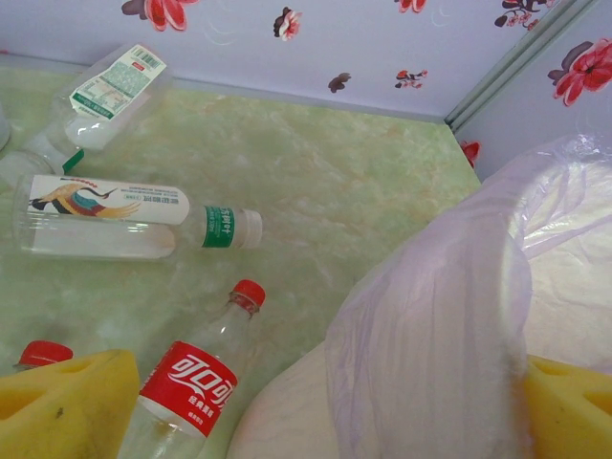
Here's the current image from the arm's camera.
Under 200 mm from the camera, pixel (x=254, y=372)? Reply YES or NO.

NO

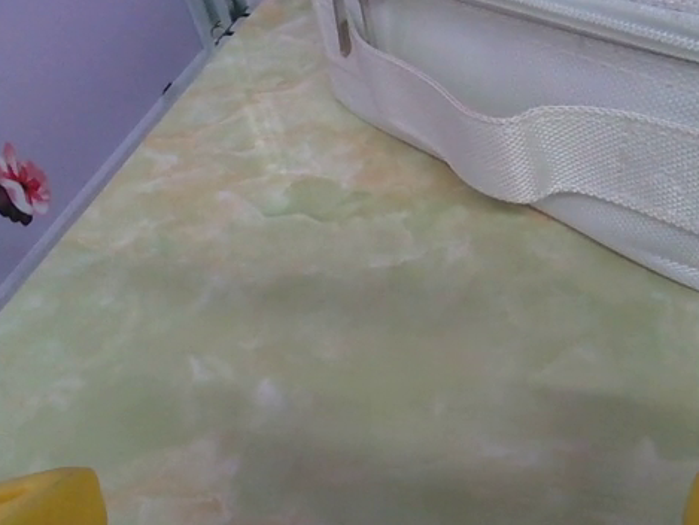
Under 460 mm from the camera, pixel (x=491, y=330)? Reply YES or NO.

YES

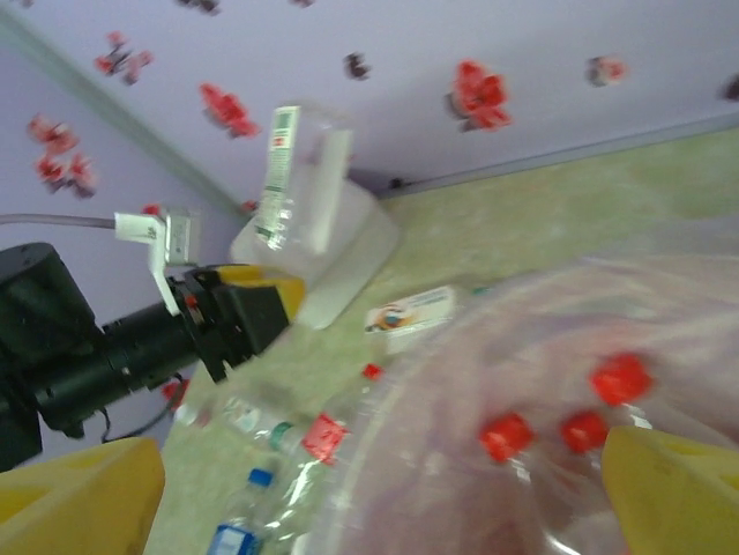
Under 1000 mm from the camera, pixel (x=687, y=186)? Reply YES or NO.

YES

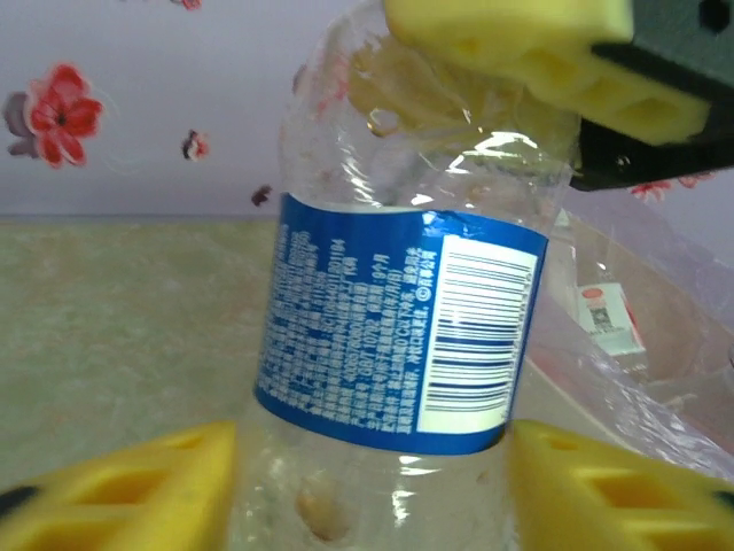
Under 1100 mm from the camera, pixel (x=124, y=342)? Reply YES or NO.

YES

